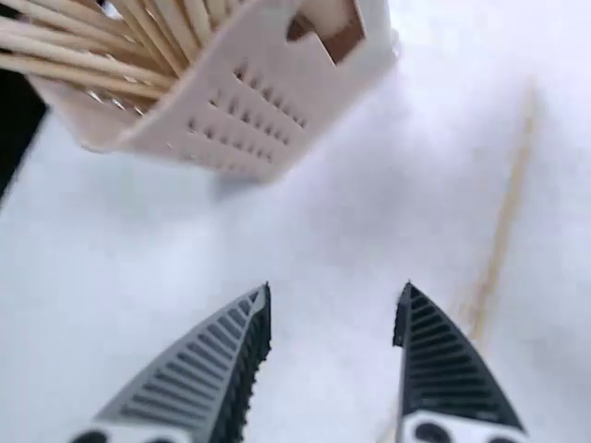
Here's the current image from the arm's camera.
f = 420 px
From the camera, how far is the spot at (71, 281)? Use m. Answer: 0.327 m
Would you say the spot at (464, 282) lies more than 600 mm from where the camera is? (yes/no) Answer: No
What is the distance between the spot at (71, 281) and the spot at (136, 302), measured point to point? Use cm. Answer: 5.8 cm
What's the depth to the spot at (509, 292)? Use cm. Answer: 24.8 cm
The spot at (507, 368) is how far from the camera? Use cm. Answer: 25.1 cm
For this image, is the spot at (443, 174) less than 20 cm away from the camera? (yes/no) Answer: No
